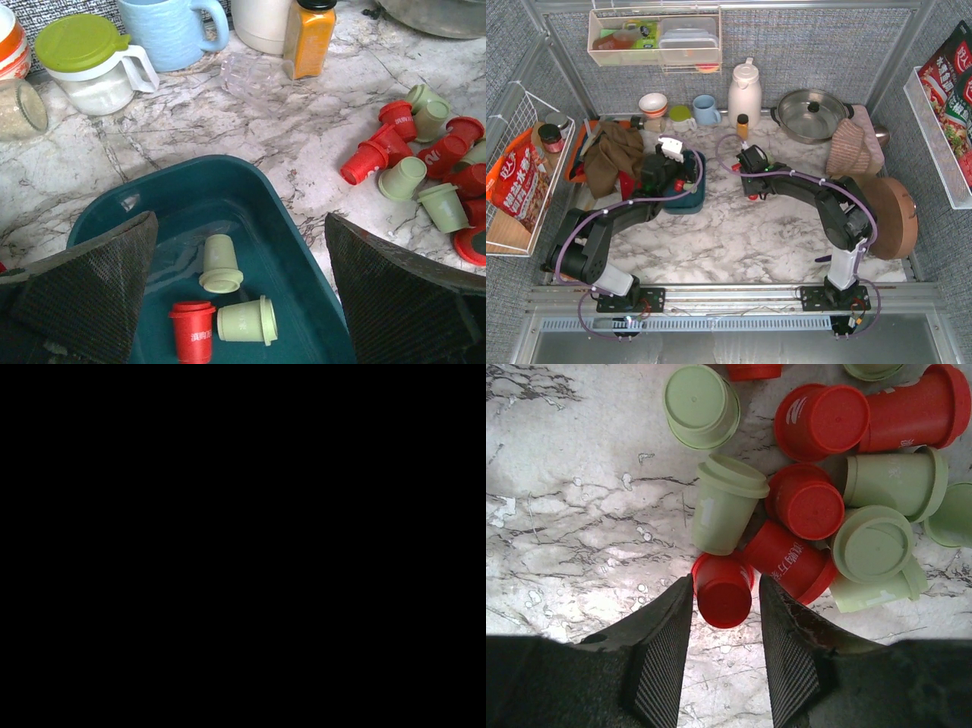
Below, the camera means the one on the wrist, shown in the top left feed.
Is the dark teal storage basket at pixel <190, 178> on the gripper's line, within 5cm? no
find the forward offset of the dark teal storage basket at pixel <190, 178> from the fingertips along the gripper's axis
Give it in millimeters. approximately 90mm
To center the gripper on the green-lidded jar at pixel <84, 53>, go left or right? left
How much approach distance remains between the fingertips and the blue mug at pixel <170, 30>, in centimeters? approximately 27.0cm
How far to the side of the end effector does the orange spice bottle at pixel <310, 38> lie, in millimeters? right 83mm
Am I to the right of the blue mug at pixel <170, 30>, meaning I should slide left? yes
